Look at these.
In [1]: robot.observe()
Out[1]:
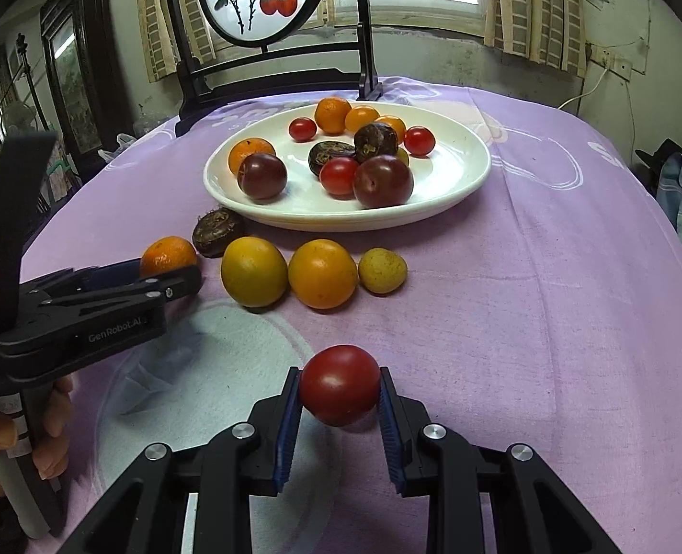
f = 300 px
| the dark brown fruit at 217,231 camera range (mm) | 195 |
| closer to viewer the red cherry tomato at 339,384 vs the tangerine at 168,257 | red cherry tomato |
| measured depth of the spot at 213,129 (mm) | 394 |
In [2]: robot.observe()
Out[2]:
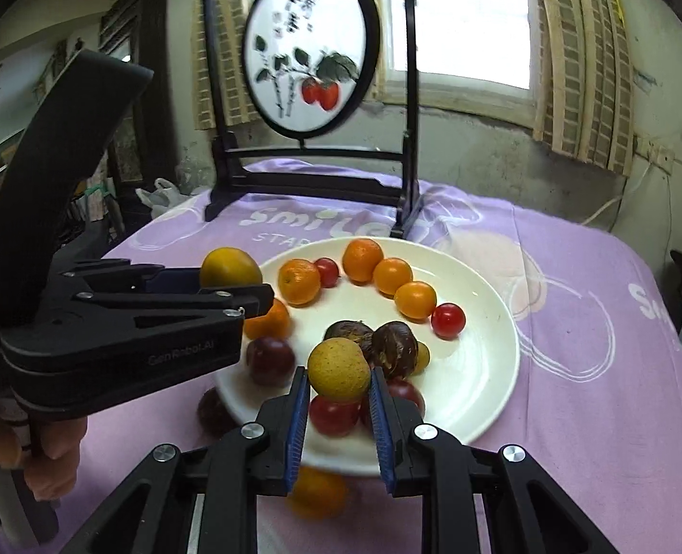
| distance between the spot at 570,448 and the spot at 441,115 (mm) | 969 |
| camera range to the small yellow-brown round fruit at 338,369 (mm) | 106 |
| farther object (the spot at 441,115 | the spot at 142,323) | spot at 441,115 |
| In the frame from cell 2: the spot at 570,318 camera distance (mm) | 243 |
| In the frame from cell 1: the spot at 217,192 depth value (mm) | 200 |
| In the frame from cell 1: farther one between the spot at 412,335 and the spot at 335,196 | spot at 335,196 |
